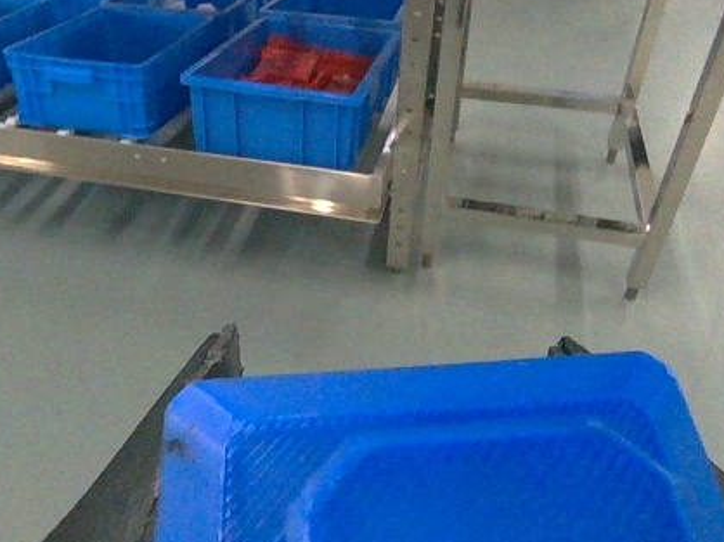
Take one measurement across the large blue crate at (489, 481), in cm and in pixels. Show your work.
Actual size ≈ 5.2 cm
Edges: (161, 481), (716, 481)
Size in the image = 716 - 161 = 555 px
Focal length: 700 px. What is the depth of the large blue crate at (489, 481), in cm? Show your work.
Distance = focal length × actual size / size in the image = 700 × 5.2 / 555 = 6.6 cm
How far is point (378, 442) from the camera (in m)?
0.063
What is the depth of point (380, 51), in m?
1.648
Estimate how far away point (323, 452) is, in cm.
6.3
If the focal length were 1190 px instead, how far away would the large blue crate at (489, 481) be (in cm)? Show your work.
Distance = focal length × actual size / size in the image = 1190 × 5.2 / 555 = 11.1 cm
